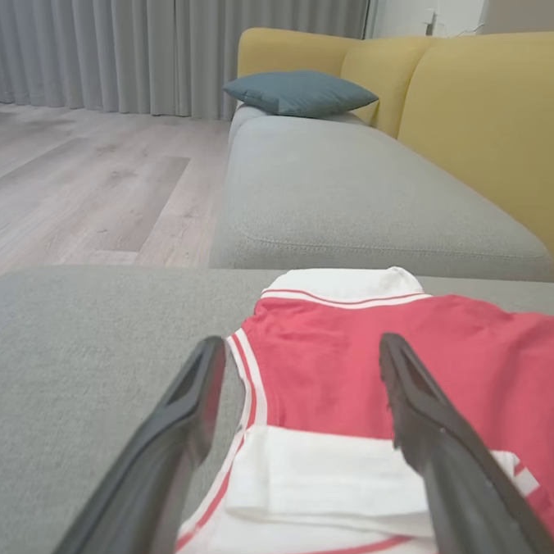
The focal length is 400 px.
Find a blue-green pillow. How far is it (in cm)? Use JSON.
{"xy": [305, 93], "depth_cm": 152.3}
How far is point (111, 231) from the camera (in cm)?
132.3
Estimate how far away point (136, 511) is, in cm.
6.1
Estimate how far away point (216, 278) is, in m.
0.400
